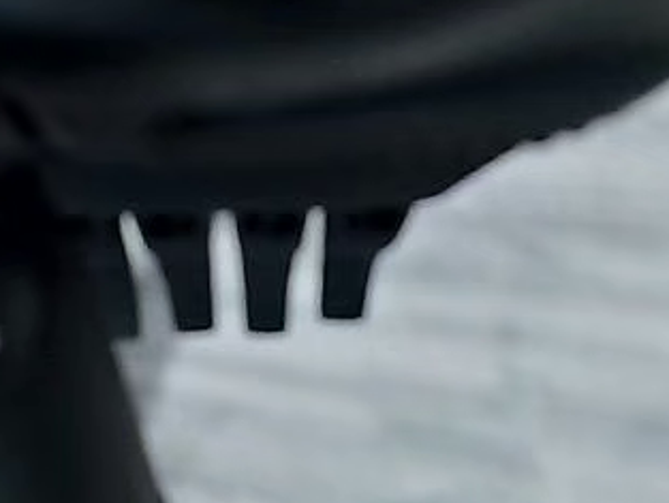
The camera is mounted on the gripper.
Prompt: For this image, determine the depth of point [351, 313]. Measure in inches. Round it.
Response: The camera's distance to point [351, 313] comes out to 6 in.

Prompt: Tell me the distance from the camera to point [30, 441]. Measure in inches. Round it.
Response: The depth of point [30, 441] is 2 in.

Prompt: What's the length of the vector from point [24, 281] to point [351, 313], in inches? Round it.
Response: Point [351, 313] lies at a distance from point [24, 281] of about 3 in.

Prompt: Tell me if point [30, 358] is nearer to the camera than 1 in. True or false?
Response: False

Prompt: Need depth of point [35, 375] from the camera. Measure in inches. Round it.
Response: The depth of point [35, 375] is 2 in.

Prompt: Estimate the distance between the camera and point [347, 127]. Measure in inches. Round it.
Response: In camera coordinates, point [347, 127] has a depth of 2 in.

